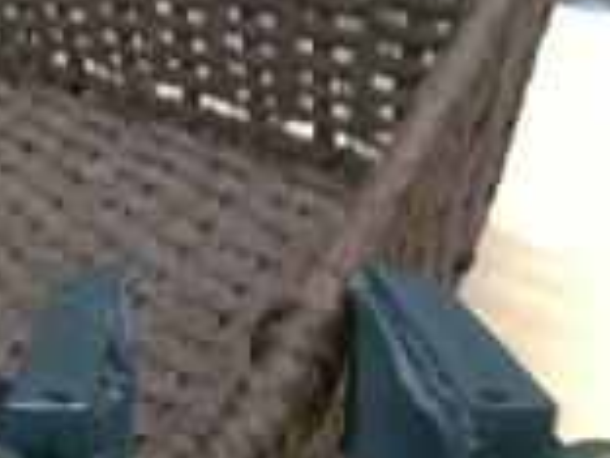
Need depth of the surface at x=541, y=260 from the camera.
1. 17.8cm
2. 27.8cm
2.
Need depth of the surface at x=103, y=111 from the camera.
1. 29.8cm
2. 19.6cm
1.
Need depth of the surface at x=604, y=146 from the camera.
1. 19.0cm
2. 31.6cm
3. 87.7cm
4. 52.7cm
2.
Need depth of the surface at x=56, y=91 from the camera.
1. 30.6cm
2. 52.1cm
1.
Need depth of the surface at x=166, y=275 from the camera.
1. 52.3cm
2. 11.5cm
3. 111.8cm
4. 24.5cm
4.
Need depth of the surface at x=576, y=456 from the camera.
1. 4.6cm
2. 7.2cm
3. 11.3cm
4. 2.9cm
2.
